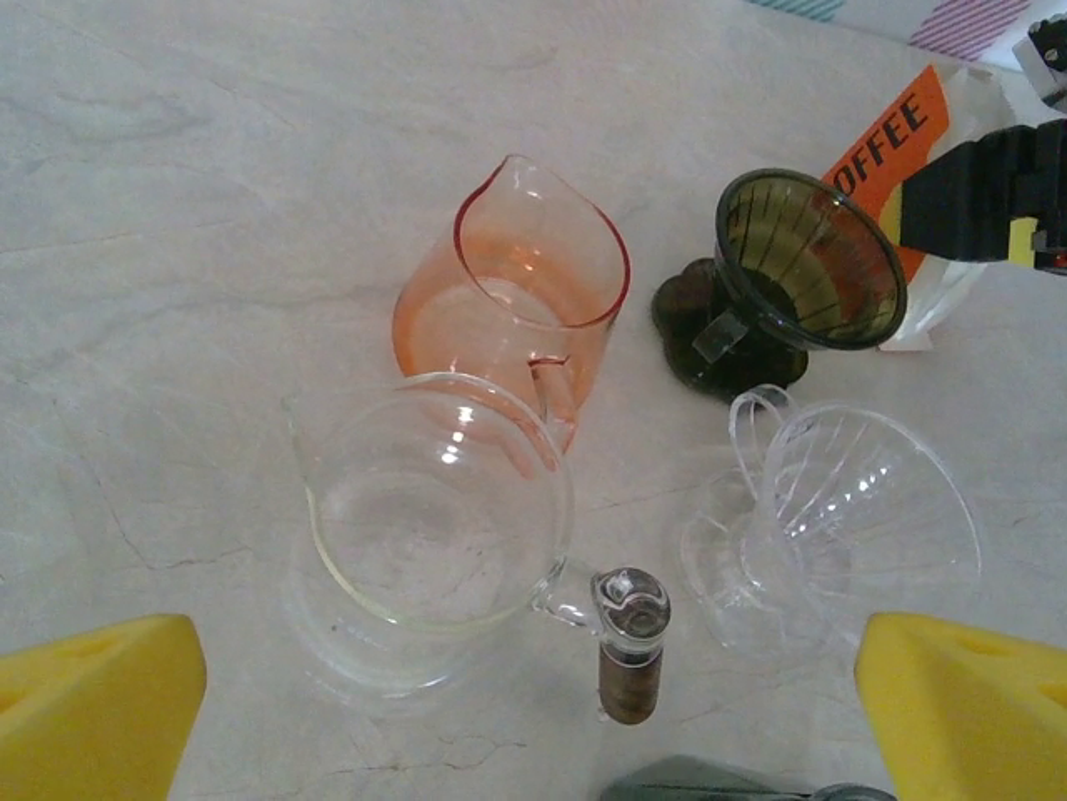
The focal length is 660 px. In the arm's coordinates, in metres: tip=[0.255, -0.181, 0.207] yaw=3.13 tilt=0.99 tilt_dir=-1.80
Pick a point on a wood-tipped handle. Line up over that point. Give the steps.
Wood-tipped handle: pixel (631, 664)
Going straight down, the gripper lands at: (372, 718)
Error right in the picture ≈ 0.068 m
Error up in the picture ≈ 0.011 m
Picture right, in the arm's axes = (cos(yaw), sin(yaw)) = (cos(3.13), sin(3.13)) = (-1.000, 0.012)
Picture up, in the arm's axes = (-sin(yaw), cos(yaw)) = (-0.012, -1.000)
Move = error right · picture right + error up · picture up = 0.068 · (-1.000, 0.012) + 0.011 · (-0.012, -1.000) = (-0.068, -0.010) m
Target = tip + move = (0.255, -0.181) + (-0.068, -0.010) = (0.187, -0.191) m
Distance to move = √((-0.068)² + (-0.010)²) = 0.069 m
Lined up to begin with (within 0.02 m)? 0.069 ≥ 0.02, so no
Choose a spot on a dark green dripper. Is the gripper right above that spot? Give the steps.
Dark green dripper: pixel (811, 259)
Going straight down, the gripper lands at: (372, 718)
Error right in the picture ≈ 0.204 m
Error up in the picture ≈ 0.223 m
Picture right, in the arm's axes = (cos(yaw), sin(yaw)) = (cos(3.13), sin(3.13)) = (-1.000, 0.012)
Picture up, in the arm's axes = (-sin(yaw), cos(yaw)) = (-0.012, -1.000)
Move = error right · picture right + error up · picture up = 0.204 · (-1.000, 0.012) + 0.223 · (-0.012, -1.000) = (-0.207, -0.221) m
Target = tip + move = (0.255, -0.181) + (-0.207, -0.221) = (0.048, -0.402) m
Distance to move = √((-0.207)² + (-0.221)²) = 0.303 m
Lined up (within 0.02 m)? 0.303 ≥ 0.02, so no
